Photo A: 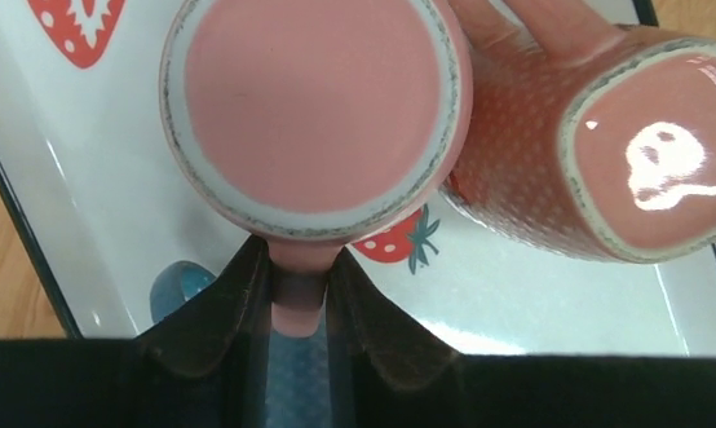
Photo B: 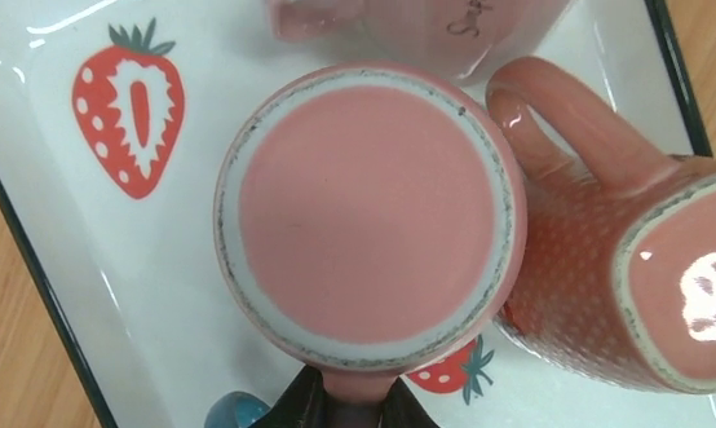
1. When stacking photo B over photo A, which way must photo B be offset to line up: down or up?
Up.
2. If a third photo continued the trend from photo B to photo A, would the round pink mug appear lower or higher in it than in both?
Higher.
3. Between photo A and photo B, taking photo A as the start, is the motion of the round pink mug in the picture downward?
Yes.
